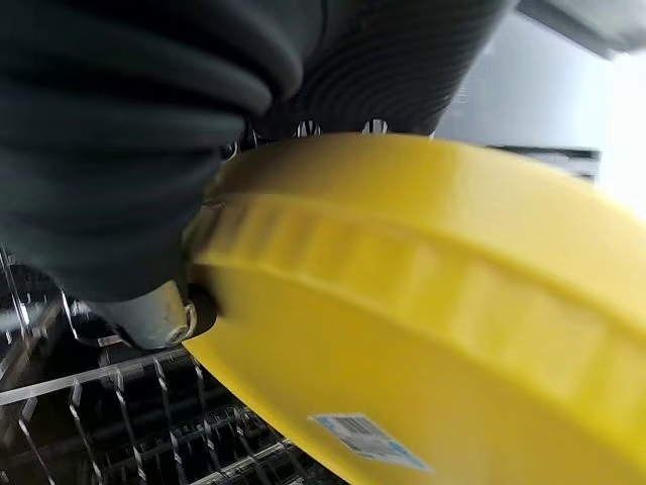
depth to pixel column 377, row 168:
7.2 cm.
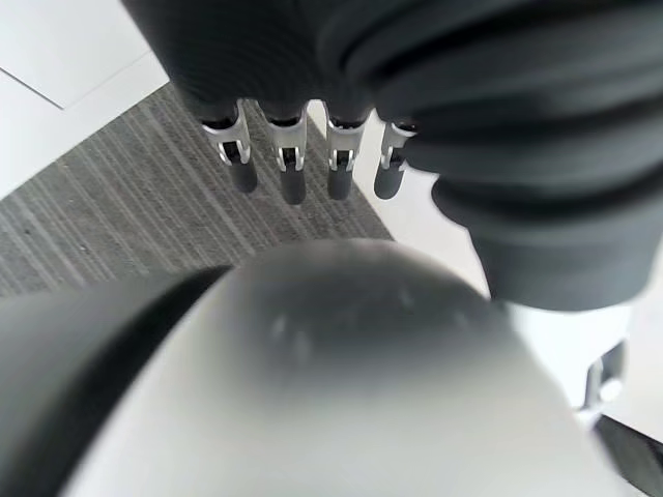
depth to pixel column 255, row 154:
67.7 cm.
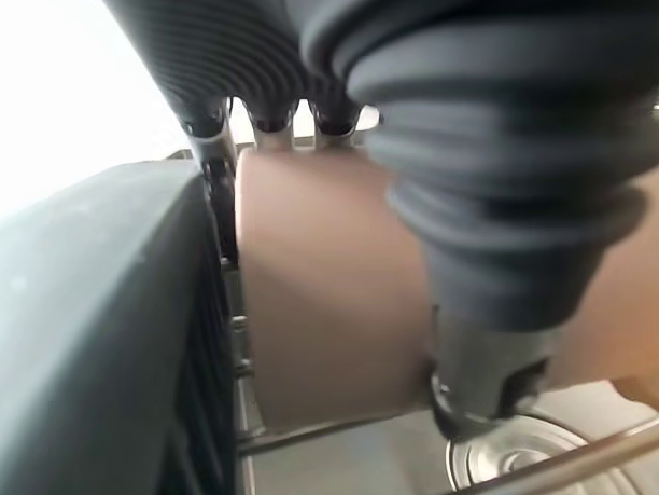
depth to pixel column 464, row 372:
7.2 cm.
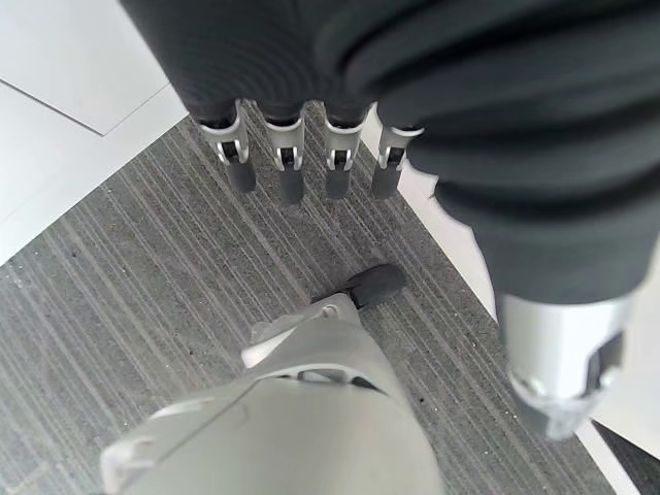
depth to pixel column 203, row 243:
63.3 cm.
